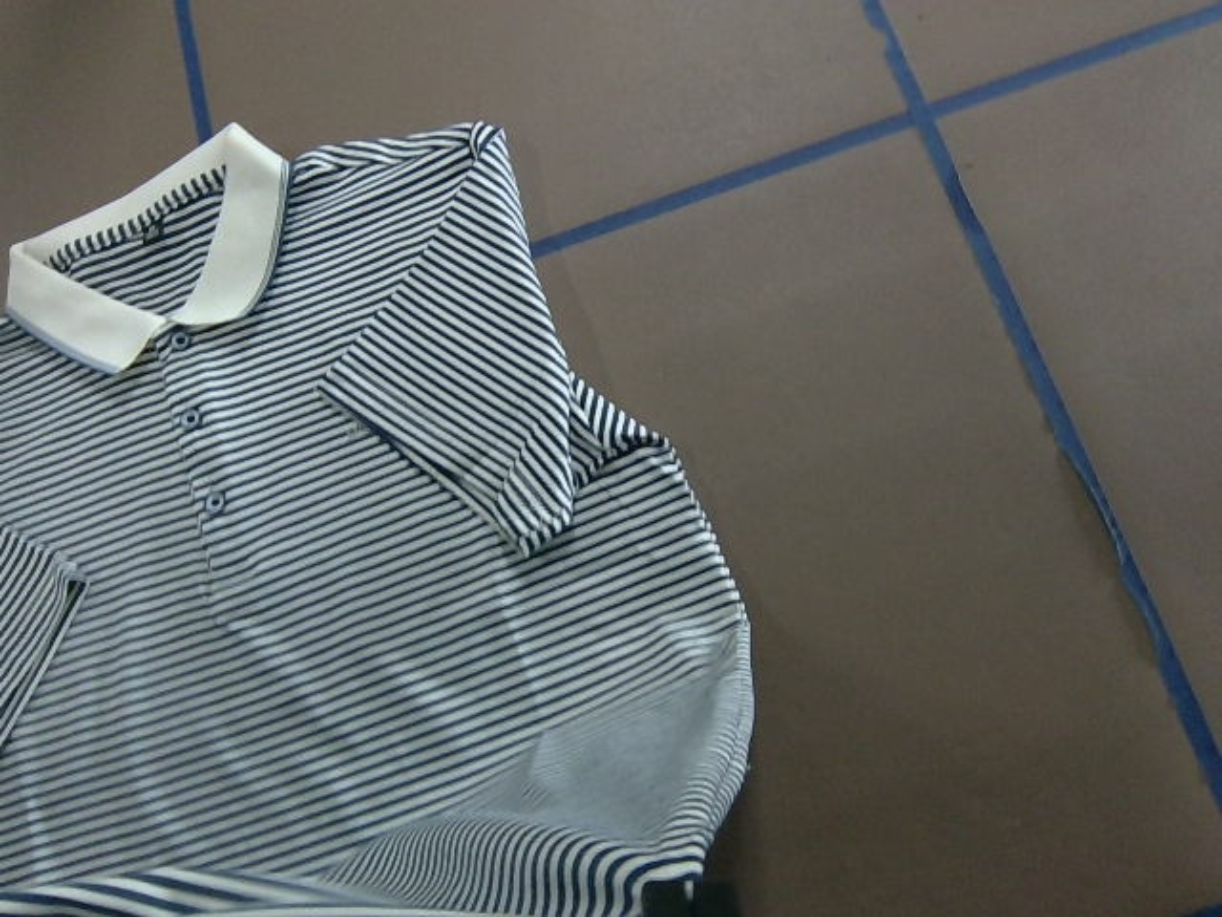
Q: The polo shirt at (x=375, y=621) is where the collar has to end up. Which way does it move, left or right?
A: right
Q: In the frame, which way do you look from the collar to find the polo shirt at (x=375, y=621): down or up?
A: down
